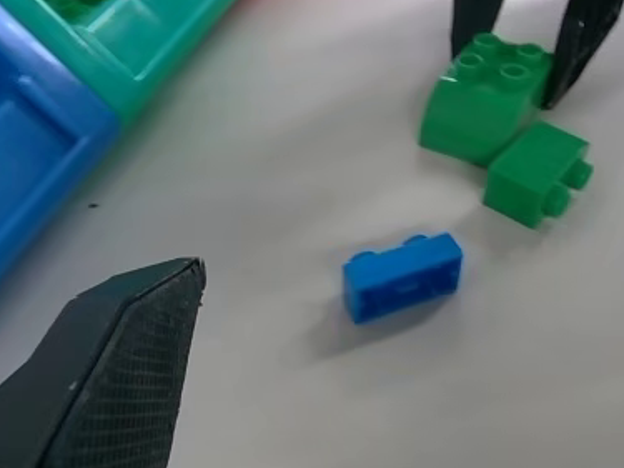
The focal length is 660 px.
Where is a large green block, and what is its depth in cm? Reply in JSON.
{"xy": [486, 99], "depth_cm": 21.8}
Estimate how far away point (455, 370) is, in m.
0.165
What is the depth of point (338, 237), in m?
0.198
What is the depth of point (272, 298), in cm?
18.2
